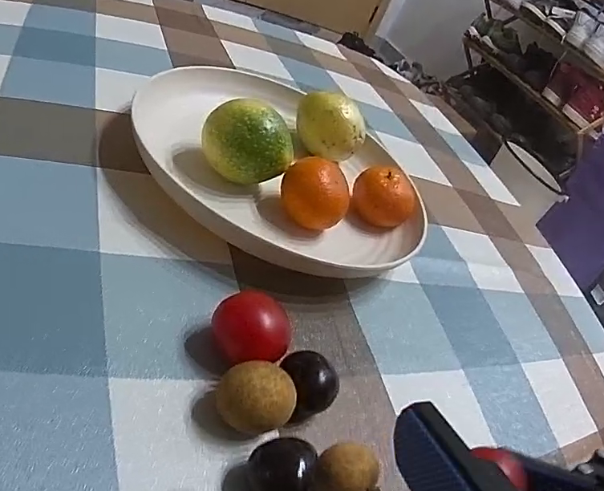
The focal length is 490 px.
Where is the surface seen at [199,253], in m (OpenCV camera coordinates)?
(-0.050, 0.004, 0.238)

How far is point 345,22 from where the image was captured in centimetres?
259.4

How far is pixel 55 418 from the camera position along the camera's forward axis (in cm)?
14.6

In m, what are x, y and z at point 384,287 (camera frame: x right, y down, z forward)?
(0.050, 0.024, 0.291)

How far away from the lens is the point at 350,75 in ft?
1.893

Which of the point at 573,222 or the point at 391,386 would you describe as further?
the point at 573,222

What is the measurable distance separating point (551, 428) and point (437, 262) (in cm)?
14.1

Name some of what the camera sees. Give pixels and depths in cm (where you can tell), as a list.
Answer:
- held tomato [504,464]
- shoe rack [553,34]: 142.6 cm
- plate [203,206]: 22.2 cm

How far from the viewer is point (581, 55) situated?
1343 millimetres

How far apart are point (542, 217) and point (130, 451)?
5.135 feet

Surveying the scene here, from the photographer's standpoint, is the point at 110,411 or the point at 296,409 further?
the point at 296,409

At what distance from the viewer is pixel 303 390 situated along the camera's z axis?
186 millimetres

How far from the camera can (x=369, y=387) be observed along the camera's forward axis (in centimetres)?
22.8

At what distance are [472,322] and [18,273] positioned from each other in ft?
0.884

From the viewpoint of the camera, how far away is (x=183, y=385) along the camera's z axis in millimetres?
182

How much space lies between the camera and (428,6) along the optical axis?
2387 mm

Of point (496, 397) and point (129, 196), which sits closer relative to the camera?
point (129, 196)

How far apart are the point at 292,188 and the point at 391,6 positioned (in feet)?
8.916
